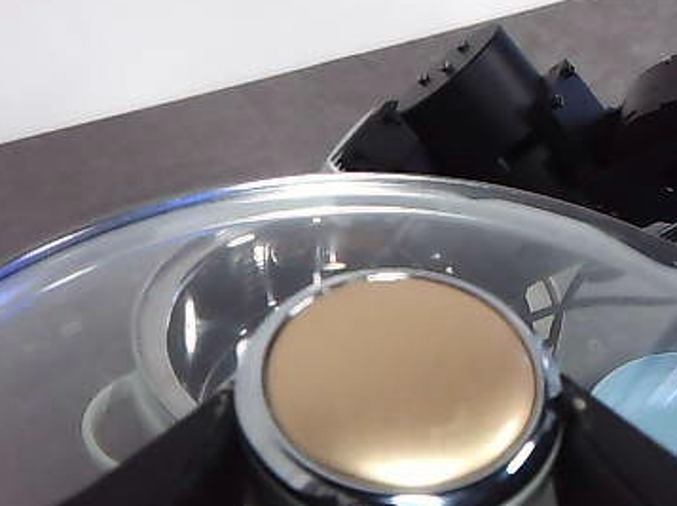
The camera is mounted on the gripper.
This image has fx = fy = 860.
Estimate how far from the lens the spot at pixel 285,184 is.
Around 20.0 cm.
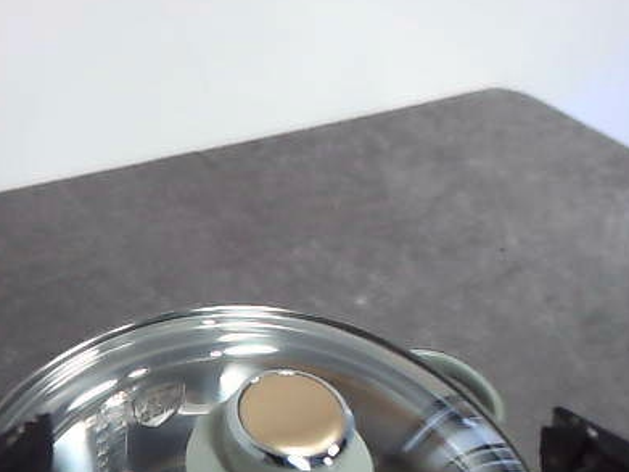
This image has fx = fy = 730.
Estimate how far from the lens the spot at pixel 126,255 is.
Around 63.1 cm.
